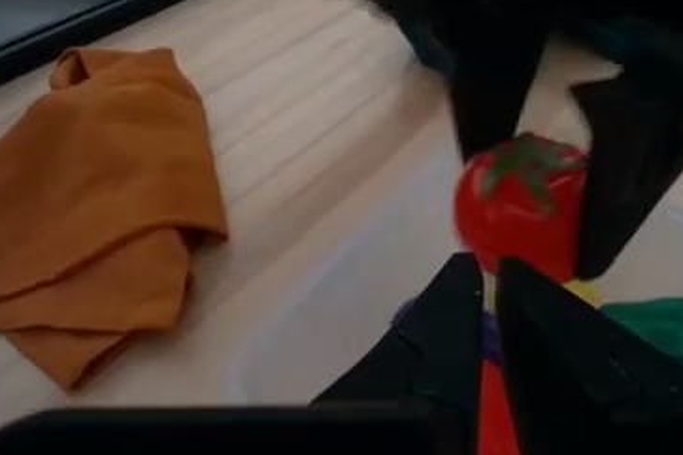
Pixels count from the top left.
> Is the red tomato near column 517, row 195 inside 21 cm of the manipulator's finger tips?
Yes.
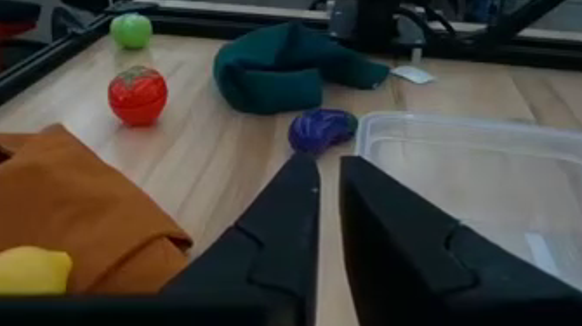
> Is the orange cloth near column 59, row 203 inside 14 cm of the manipulator's finger tips?
No.
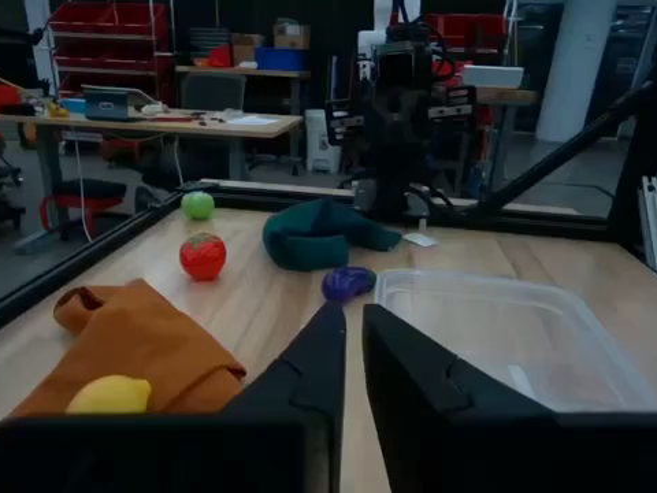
> Is the orange cloth near column 141, row 341 inside 57 cm of the manipulator's finger tips?
Yes.
